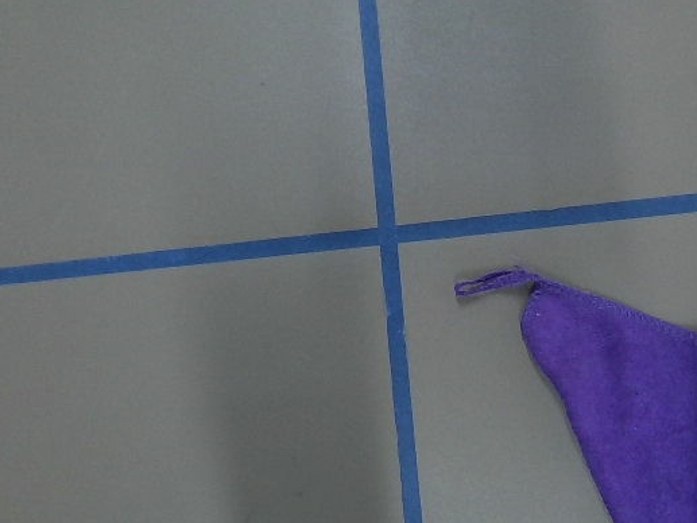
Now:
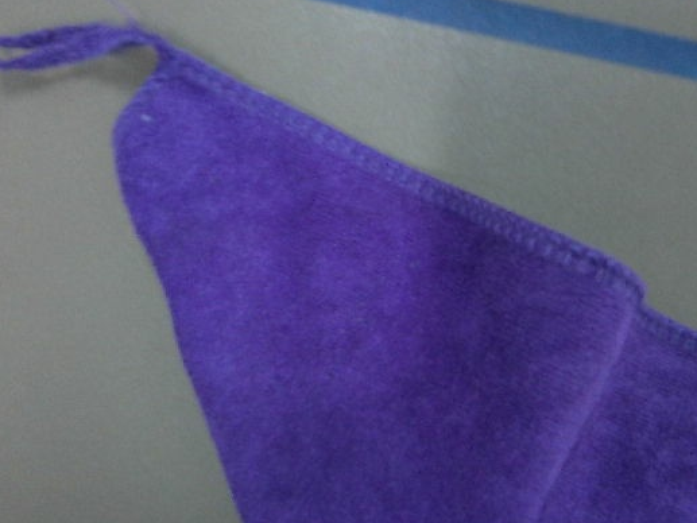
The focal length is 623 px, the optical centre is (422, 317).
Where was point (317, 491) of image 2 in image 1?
[657, 461]
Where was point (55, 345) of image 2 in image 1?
[513, 427]
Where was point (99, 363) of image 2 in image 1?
[535, 430]
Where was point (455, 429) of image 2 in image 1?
out of view
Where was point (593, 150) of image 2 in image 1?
out of view
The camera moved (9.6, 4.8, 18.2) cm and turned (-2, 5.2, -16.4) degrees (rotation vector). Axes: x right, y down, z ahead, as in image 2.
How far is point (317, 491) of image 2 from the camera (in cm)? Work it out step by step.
In image 1: (657, 461)
Lens distortion: small
Without the rotation = (657, 461) rotated by (2, -5.2, 16.4) degrees = (549, 485)
Parallax in x = 549 - 317 = 232 px
Pixels from centre = 549 - 422 = 127 px
Depth = (focal length × move right - pixels from centre × move ahead) / parallax = (623 × 9.6 - 127 × 18.2) / 232 = (5980.8 - 2311.4) / 232 = 3669.4 / 232 = 15.8 cm
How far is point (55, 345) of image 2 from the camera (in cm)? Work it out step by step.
In image 1: (513, 427)
Lens distortion: small
Without the rotation = (513, 427) rotated by (2, -5.2, 16.4) degrees = (425, 417)
Parallax in x = 425 - 55 = 370 px
Pixels from centre = 425 - 422 = 3 px
Depth = (focal length × move right - pixels from centre × move ahead) / parallax = (623 × 9.6 - 3 × 18.2) / 370 = (5980.8 - 54.6) / 370 = 5926.2 / 370 = 16.0 cm
